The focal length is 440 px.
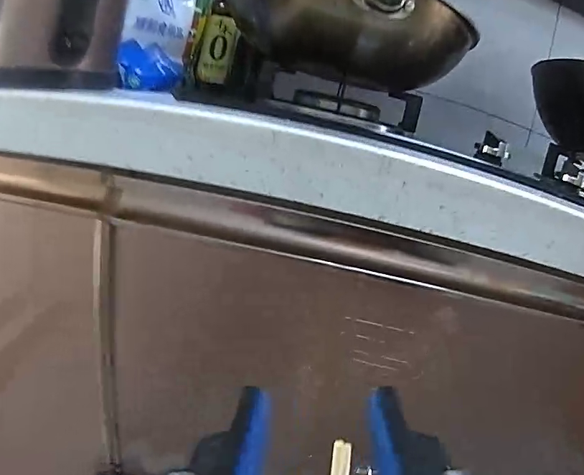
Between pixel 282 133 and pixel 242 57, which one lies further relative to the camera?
pixel 242 57

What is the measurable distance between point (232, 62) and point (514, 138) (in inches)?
22.09

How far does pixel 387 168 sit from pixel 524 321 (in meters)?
0.159

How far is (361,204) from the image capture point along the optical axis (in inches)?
10.69

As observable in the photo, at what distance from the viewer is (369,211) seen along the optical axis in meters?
0.273

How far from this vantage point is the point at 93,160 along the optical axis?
276 mm

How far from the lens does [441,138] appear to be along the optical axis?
2.671ft

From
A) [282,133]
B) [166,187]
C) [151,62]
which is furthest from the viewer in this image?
[151,62]

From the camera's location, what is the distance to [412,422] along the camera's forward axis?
331mm

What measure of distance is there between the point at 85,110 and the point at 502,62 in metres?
0.780

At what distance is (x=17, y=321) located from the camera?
33.0 centimetres

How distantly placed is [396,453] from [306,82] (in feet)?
2.034

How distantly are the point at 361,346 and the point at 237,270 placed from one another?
104mm

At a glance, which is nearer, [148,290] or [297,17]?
[148,290]

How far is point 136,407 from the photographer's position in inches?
13.68

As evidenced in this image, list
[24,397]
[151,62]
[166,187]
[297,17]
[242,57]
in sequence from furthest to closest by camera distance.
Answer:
[242,57] → [151,62] → [297,17] → [24,397] → [166,187]

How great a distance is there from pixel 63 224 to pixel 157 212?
80 mm

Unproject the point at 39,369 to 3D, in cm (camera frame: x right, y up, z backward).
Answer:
(-23.4, -11.5, -34.5)

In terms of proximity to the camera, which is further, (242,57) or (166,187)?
(242,57)

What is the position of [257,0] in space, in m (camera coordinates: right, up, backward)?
(-0.040, 0.262, -0.436)

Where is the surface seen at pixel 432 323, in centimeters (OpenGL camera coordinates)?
(10.0, -6.1, -30.0)

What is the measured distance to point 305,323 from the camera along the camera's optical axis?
1.009ft

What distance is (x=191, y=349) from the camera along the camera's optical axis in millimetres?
323
